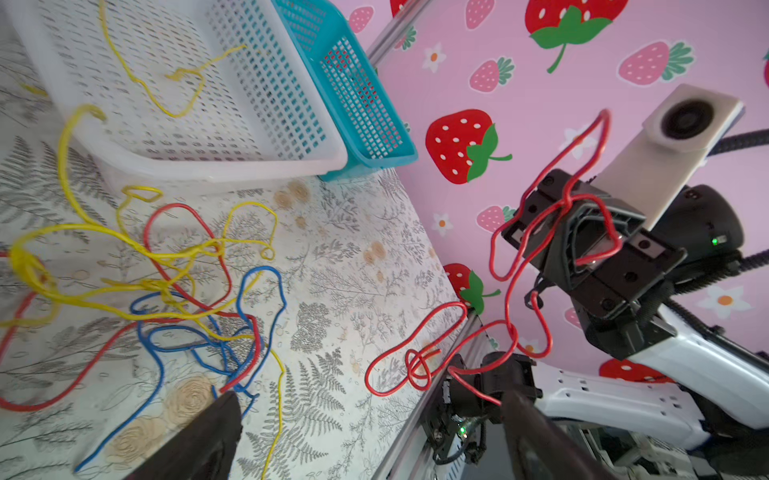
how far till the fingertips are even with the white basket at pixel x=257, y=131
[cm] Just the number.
36.5
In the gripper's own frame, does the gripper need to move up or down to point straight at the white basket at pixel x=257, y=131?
up
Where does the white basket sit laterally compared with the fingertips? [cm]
left by 16.3
